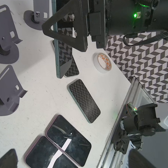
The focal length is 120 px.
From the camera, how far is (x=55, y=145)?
1.054 ft

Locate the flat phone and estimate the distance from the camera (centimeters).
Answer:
(72, 71), 45.9 centimeters

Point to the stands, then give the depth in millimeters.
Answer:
[3, 28], 267 millimeters

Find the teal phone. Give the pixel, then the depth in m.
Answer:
[63,57], 0.231 m

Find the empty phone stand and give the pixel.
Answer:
(40, 4)

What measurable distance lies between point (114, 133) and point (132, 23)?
389 millimetres

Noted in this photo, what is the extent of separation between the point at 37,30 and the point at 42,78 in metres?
0.19

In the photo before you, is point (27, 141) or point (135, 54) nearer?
point (27, 141)

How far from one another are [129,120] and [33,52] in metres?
0.41

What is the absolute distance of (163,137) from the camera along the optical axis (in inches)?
25.98

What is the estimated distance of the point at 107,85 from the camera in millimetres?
558

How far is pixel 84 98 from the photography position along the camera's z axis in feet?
1.46

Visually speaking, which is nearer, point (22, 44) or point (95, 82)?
point (22, 44)

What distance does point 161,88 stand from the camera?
2.286ft

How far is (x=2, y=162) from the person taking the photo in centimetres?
7.0

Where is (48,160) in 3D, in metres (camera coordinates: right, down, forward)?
(-0.090, 0.180, 0.299)

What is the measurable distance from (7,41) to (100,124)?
15.01 inches

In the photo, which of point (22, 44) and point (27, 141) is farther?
point (22, 44)

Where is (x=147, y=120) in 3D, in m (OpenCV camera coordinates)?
(0.201, 0.111, 0.426)

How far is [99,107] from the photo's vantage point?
1.578 ft

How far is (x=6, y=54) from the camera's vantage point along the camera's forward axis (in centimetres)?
33.8
